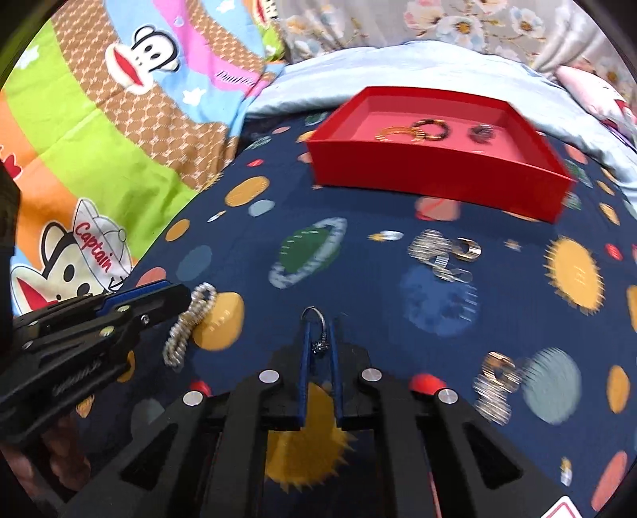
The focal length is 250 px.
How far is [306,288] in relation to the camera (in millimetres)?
167

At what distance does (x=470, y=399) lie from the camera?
100 millimetres

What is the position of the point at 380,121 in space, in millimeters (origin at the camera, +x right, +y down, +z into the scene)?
(91, -220, 316)

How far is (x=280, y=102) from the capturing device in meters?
0.39

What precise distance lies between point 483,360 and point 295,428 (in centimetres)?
11.0

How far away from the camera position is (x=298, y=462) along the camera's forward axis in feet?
0.33

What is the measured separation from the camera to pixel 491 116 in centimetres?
26.1

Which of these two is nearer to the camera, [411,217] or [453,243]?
[453,243]

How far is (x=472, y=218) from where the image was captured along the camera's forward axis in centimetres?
17.2

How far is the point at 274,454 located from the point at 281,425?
0.211 feet

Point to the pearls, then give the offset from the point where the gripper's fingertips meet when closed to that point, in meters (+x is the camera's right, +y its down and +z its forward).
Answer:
[191, 322], offset (-0.096, 0.004, 0.032)

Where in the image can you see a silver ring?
(313, 317)

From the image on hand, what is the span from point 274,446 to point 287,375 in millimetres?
64

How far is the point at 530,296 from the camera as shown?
122 mm

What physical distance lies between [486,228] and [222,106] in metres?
0.52

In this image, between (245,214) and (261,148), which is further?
(261,148)

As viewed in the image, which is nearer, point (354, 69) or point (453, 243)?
point (453, 243)

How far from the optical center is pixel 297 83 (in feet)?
1.49

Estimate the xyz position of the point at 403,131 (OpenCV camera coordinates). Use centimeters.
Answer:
(11.1, -18.1, 27.9)
